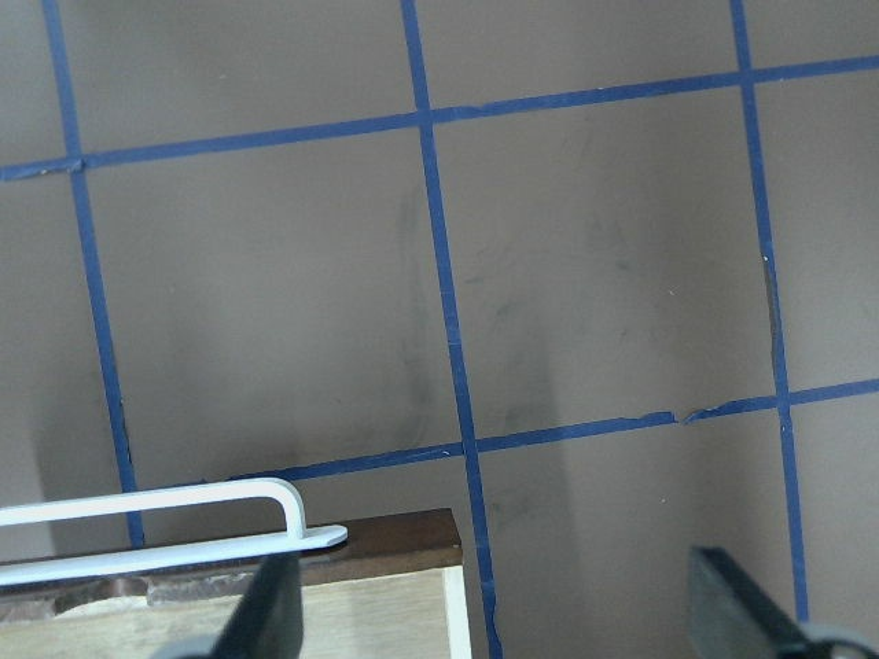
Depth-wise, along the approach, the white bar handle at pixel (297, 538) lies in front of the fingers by 146 mm.
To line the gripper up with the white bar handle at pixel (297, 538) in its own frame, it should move 83 mm to the left and 57 mm down.
